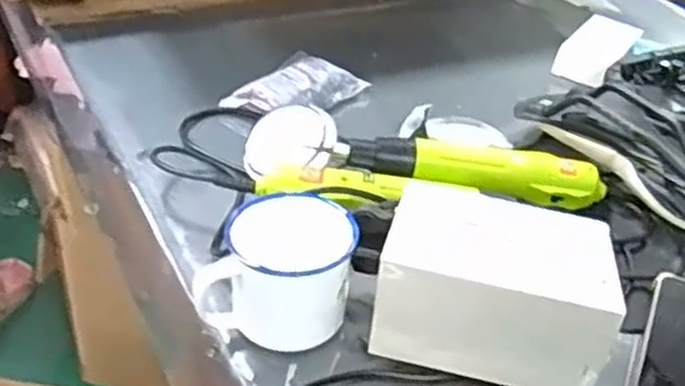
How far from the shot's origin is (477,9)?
105.6cm

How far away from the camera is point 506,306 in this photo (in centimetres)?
50.9

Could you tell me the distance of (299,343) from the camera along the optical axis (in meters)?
0.556

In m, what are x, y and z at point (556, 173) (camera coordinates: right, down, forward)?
(0.188, -0.018, 0.688)

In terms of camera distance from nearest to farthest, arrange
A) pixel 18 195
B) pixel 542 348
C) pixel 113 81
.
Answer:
pixel 542 348 → pixel 113 81 → pixel 18 195

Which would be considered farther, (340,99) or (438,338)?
(340,99)

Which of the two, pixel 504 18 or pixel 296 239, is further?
pixel 504 18

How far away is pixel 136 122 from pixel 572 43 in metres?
0.503

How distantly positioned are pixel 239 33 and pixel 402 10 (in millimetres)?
220

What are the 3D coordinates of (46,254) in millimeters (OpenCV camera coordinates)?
(-428, 90, 1193)

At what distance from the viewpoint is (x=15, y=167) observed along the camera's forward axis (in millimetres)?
2016

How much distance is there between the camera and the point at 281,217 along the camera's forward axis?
55.4 cm

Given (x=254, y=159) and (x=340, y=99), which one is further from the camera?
(x=340, y=99)

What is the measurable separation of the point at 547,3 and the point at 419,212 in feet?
2.303

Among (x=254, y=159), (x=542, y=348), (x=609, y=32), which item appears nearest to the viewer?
(x=542, y=348)

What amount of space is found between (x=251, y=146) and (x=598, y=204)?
31.5 centimetres

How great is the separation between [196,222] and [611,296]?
0.351 meters

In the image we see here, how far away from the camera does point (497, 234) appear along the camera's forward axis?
54.1 cm

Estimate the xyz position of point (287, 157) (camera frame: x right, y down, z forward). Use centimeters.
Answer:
(-4.6, -3.0, 68.6)

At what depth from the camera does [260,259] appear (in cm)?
54.0

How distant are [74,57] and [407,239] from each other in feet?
1.696

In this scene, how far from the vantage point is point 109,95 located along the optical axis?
2.748 ft

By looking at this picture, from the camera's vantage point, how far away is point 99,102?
32.38 inches
